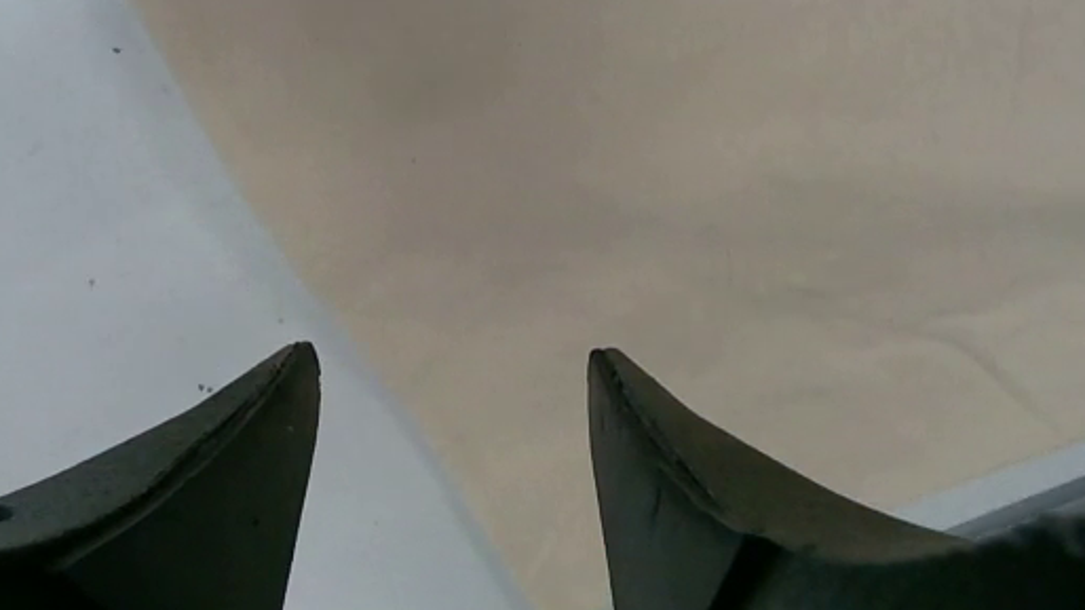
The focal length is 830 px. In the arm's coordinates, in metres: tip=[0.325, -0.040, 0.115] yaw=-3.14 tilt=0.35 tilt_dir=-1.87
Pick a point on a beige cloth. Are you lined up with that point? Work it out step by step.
Beige cloth: pixel (733, 66)
Going straight down, the gripper lands at: (433, 149)
Gap right in the picture ≈ 0.082 m
Gap up in the picture ≈ 0.022 m
Picture right, in the arm's axes = (cos(yaw), sin(yaw)) = (cos(-3.14), sin(-3.14)) = (-1.000, -0.002)
Picture up, in the arm's axes = (-sin(yaw), cos(yaw)) = (0.002, -1.000)
Move = gap right · picture right + gap up · picture up = 0.082 · (-1.000, -0.002) + 0.022 · (0.002, -1.000) = (-0.082, -0.022) m
Target = tip + move = (0.325, -0.040) + (-0.082, -0.022) = (0.243, -0.062) m
Length of the move = √((-0.082)² + (-0.022)²) = 0.085 m
Lined up (within 0.02 m)? 0.085 ≥ 0.02, so no
